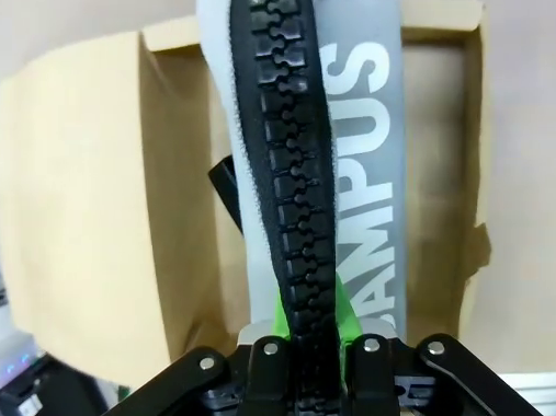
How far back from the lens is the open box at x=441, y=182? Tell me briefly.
25.2 cm.

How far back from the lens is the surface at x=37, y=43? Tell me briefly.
32.5 cm.

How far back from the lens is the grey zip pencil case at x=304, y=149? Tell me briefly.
10.2 cm.

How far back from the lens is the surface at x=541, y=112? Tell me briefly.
22.2 cm.

